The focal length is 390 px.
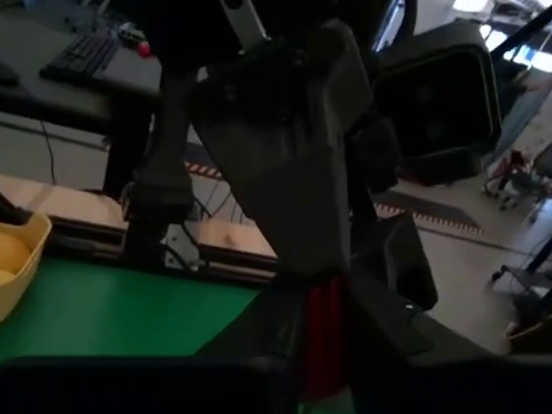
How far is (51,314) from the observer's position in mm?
462

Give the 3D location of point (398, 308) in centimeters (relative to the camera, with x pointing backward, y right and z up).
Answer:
(-7.6, 2.4, -2.0)

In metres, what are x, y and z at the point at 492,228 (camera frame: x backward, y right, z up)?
(-3.748, 2.126, -0.210)

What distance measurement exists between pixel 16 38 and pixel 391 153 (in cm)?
119.2

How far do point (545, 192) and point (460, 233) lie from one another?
1.654m

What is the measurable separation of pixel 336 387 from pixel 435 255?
119.28 inches

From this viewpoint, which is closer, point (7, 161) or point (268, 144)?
point (268, 144)

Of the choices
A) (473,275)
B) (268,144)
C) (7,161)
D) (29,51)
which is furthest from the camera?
(473,275)

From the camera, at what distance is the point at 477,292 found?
2.623 meters

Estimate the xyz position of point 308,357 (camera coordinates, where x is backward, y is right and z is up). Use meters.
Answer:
(-0.088, 0.007, -0.034)

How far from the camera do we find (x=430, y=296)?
18.4cm

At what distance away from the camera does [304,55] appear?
0.363ft

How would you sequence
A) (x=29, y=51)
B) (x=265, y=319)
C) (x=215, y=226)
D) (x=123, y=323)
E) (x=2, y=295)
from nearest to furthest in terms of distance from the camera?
1. (x=265, y=319)
2. (x=2, y=295)
3. (x=123, y=323)
4. (x=215, y=226)
5. (x=29, y=51)

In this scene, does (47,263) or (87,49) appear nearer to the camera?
(47,263)

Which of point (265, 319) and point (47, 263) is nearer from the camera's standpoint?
point (265, 319)

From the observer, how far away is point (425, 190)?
13.348 ft

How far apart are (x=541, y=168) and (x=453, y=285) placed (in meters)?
2.520

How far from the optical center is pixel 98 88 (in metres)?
0.894

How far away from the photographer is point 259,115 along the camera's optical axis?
0.104 m

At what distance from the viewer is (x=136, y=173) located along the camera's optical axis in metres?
0.495

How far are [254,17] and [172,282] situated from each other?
0.507m

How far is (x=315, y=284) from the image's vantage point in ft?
0.300

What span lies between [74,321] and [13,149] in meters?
2.487
